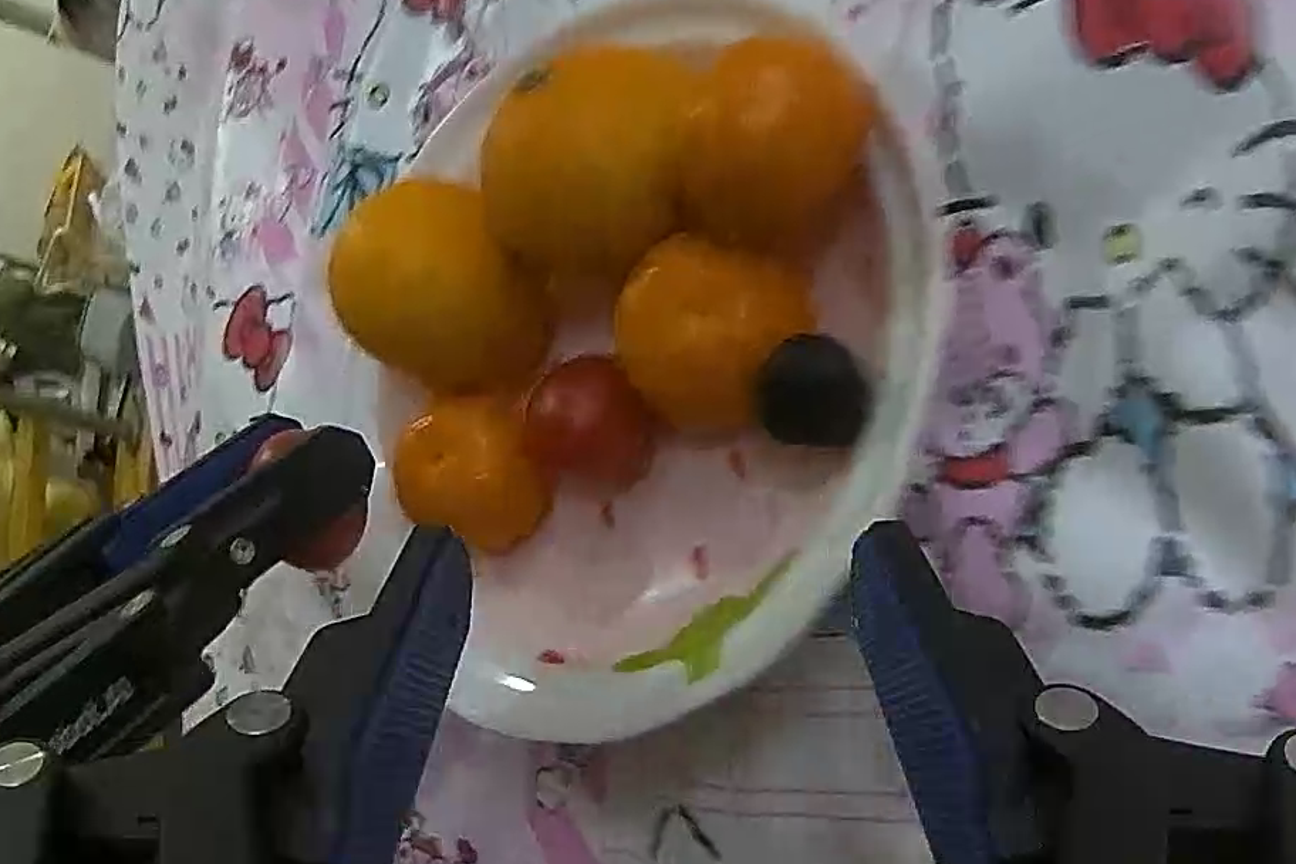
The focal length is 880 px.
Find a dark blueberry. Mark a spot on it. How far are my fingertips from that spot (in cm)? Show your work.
Where the fingertips would meet: pixel (665, 565), depth ≈ 12.9 cm
Dark blueberry: pixel (814, 398), depth ≈ 16.9 cm
Ahead = object depth - fingertip depth = 16.9 - 12.9 = 4.0 cm
Right of the fingertips ≈ 2.9 cm
Down from the fingertips ≈ -2.2 cm
Distance = √(ahead² + right² + down²) = √(4.0² + 2.9² + (-2.2)²) = 5.4 cm
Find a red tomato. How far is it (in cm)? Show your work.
Location: (586, 411)
Opposite edges: (550, 371), (626, 488)
Size in the image = √((626 - 550)² + (488 - 371)²) = 140 px
True size ≈ 3.5 cm
Depth = focal length · true size / size in the image = 880 · 3.5 / 140 = 22.0 cm
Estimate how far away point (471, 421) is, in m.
0.223
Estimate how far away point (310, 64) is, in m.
0.376
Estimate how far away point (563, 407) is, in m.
0.213
